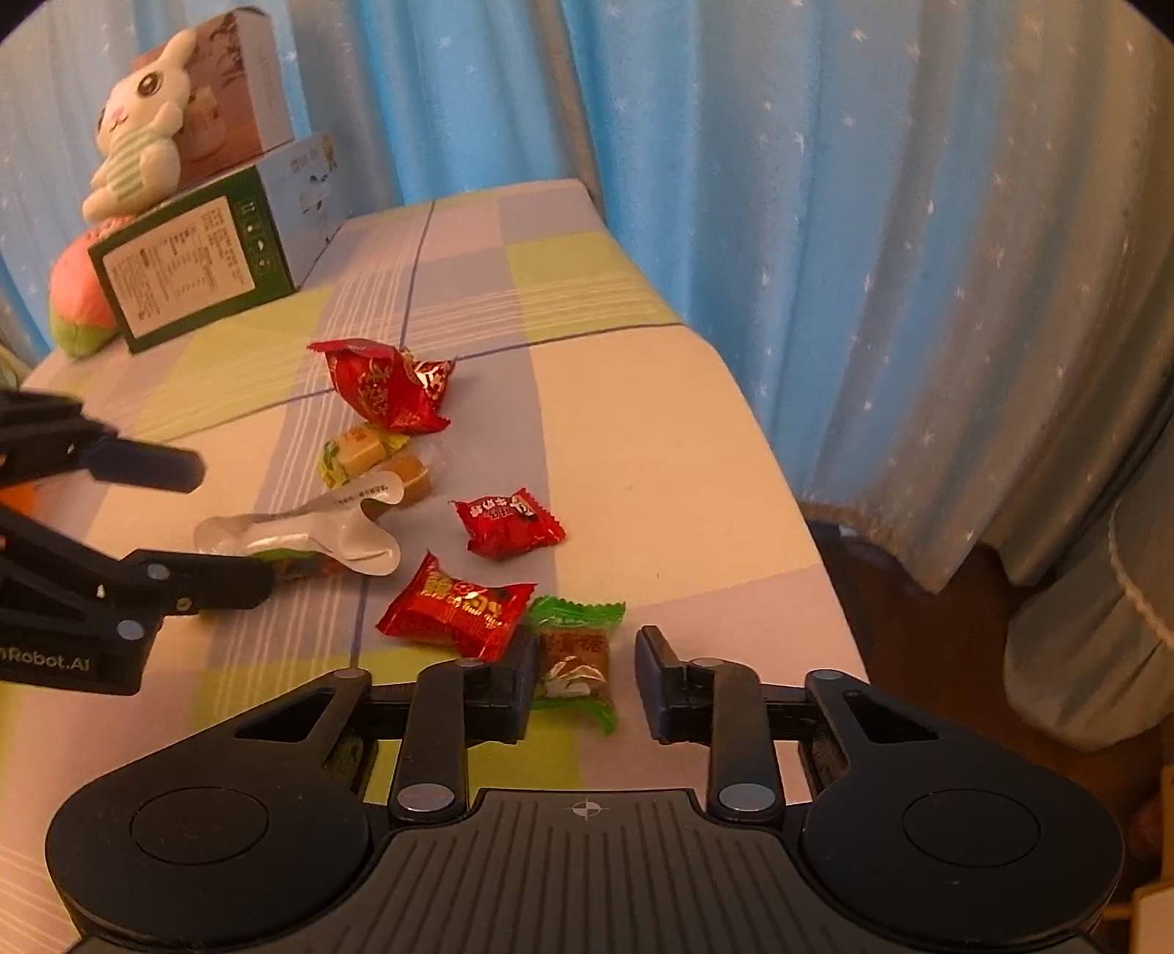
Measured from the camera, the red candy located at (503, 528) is 8 inches away.
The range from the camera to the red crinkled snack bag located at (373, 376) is 9 inches.
